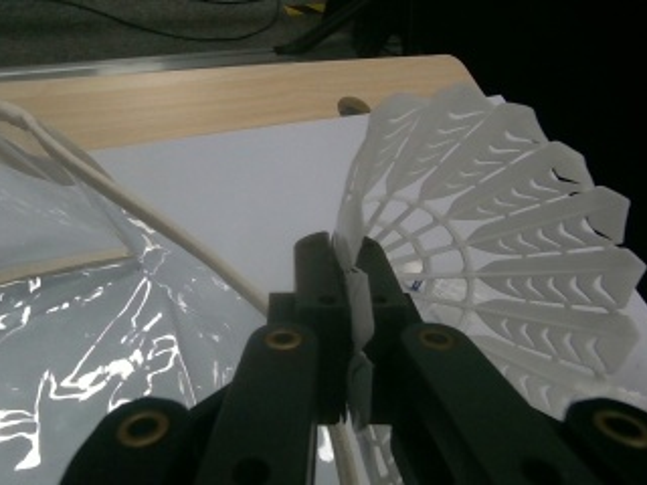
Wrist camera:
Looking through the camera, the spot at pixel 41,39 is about 116.5 cm away.
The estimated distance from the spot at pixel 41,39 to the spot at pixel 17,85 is 101.9 cm.
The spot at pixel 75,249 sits 32.7 cm from the camera.
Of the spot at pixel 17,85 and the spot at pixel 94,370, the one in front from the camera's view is the spot at pixel 94,370.
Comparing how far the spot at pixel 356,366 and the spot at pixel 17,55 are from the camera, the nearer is the spot at pixel 356,366.
